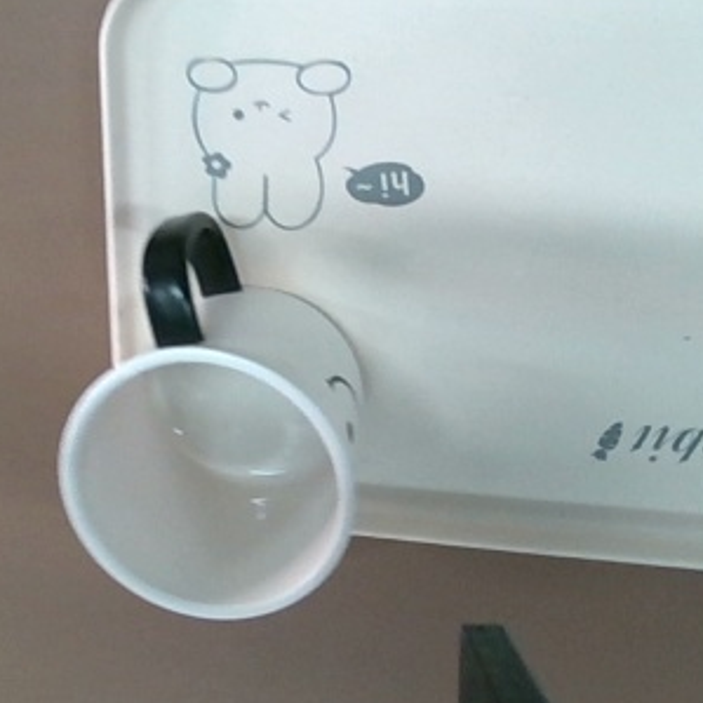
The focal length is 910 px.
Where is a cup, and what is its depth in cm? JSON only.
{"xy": [208, 492], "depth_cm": 36.1}
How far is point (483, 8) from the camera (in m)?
0.310
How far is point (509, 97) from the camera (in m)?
0.317
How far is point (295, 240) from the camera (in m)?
0.346
